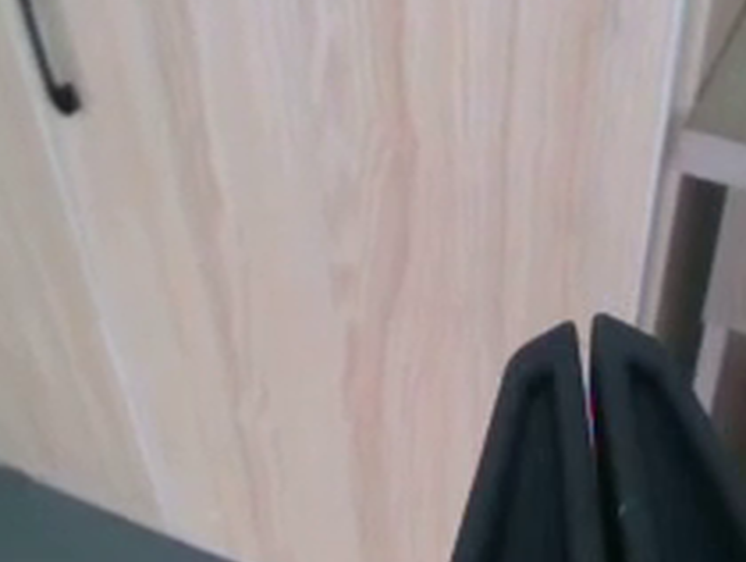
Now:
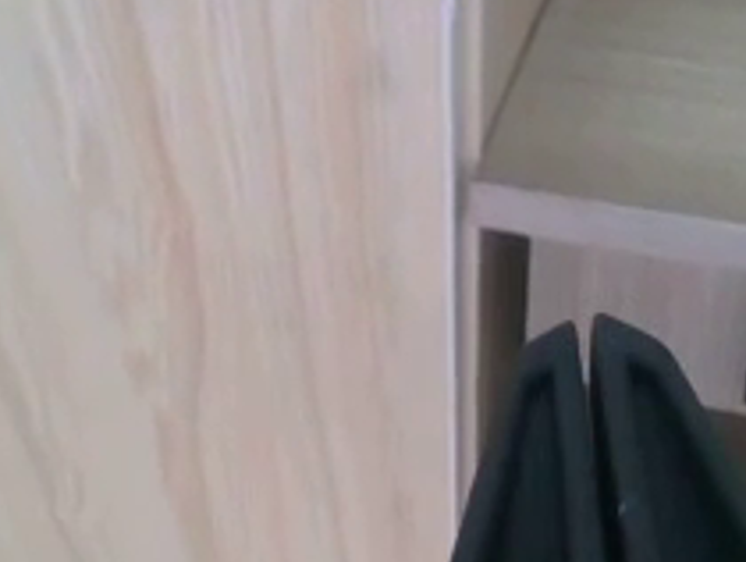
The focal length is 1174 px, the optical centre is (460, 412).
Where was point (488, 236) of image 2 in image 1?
[688, 182]
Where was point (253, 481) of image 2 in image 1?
[427, 403]
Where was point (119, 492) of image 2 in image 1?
[300, 401]
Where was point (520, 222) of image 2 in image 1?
[721, 171]
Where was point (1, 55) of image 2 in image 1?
out of view
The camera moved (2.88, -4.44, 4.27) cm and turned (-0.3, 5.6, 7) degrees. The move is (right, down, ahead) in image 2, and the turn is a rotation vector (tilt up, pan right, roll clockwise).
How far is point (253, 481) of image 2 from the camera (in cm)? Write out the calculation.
Same point in image 1: (427, 403)
Lens distortion: small
Without the rotation = (427, 403) rotated by (0.3, -5.6, -7) degrees = (311, 408)
Parallax in y = 408 - 481 = -73 px
Pixels from centre = 408 - 412 = -4 px
Depth = (focal length * move down - pixels from centre * move ahead) / parallax = (1174 * (-4.44) - (-4) * 4.27) / (-73) = (-5212.56 - (-17.08)) / (-73) = -5195.48 / (-73) = 71.2 cm
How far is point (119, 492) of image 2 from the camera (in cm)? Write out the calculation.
Same point in image 1: (300, 401)
Lens distortion: small
Without the rotation = (300, 401) rotated by (0.3, -5.6, -7) degrees = (181, 422)
Parallax in y = 422 - 492 = -70 px
Pixels from centre = 422 - 412 = 10 px
Depth = (focal length * move down - pixels from centre * move ahead) / parallax = (1174 * (-4.44) - 10 * 4.27) / (-70) = (-5212.56 - 42.7) / (-70) = -5255.26 / (-70) = 75.1 cm
